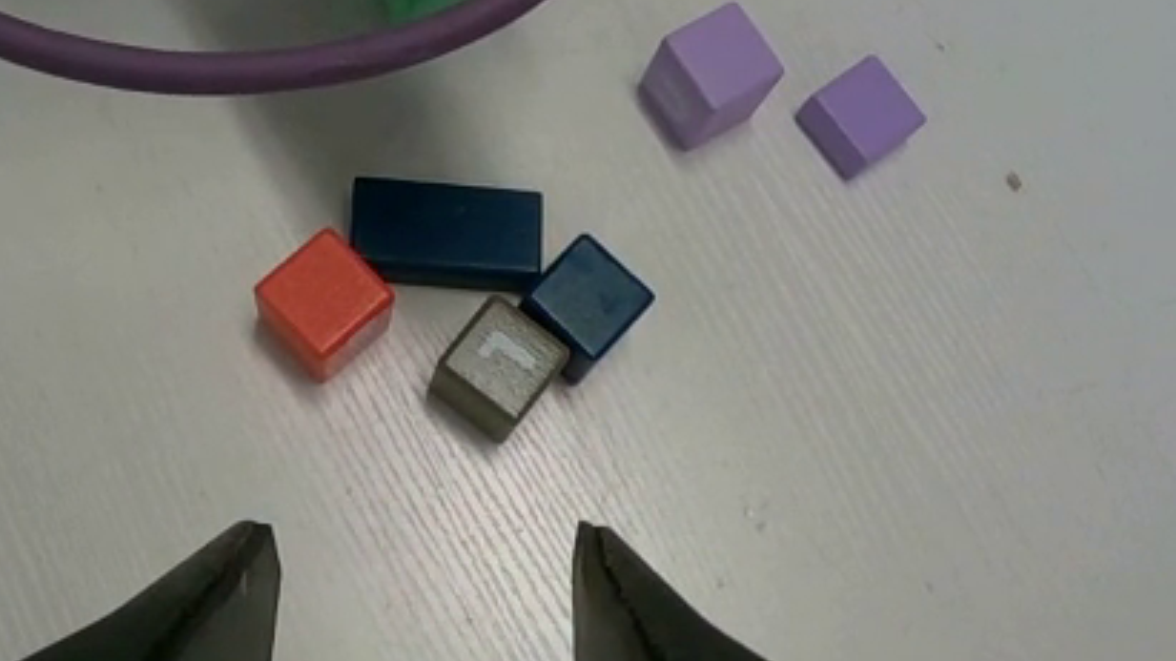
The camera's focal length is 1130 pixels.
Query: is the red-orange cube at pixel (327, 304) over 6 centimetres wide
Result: no
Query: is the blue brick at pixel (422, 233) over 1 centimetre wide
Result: yes
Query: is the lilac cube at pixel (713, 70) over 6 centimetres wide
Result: no
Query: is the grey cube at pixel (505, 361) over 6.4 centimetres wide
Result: no
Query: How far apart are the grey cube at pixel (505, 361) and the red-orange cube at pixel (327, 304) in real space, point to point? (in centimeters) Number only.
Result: 5.4
